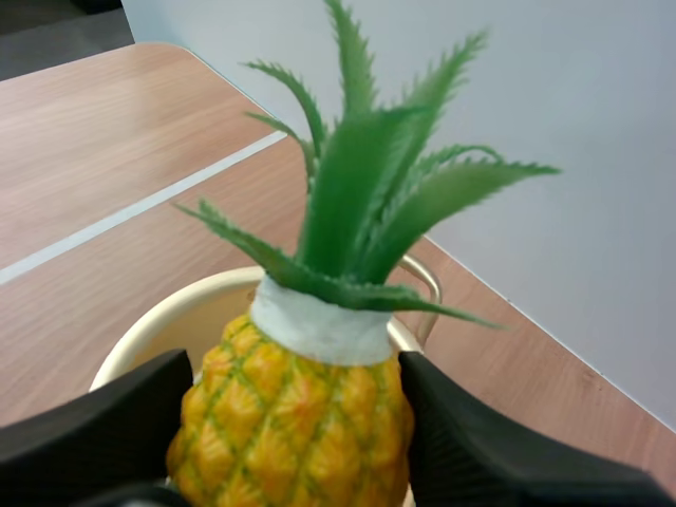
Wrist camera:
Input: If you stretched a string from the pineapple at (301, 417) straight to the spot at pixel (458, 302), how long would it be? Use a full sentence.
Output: In the real scene, the pineapple at (301, 417) and the spot at pixel (458, 302) are separated by 26.1 centimetres, point to point.
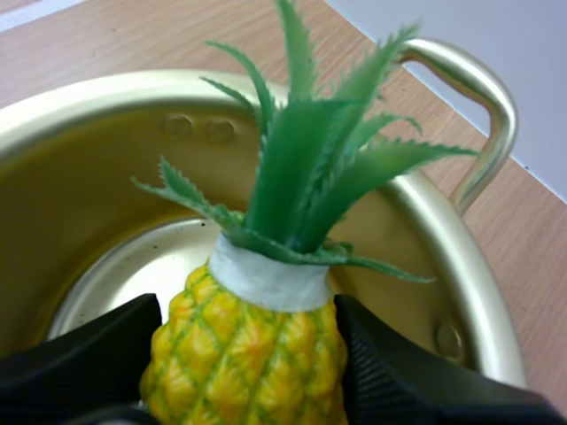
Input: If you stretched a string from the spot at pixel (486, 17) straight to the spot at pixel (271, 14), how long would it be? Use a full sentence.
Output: In the real scene, the spot at pixel (486, 17) and the spot at pixel (271, 14) are separated by 15.3 centimetres, point to point.
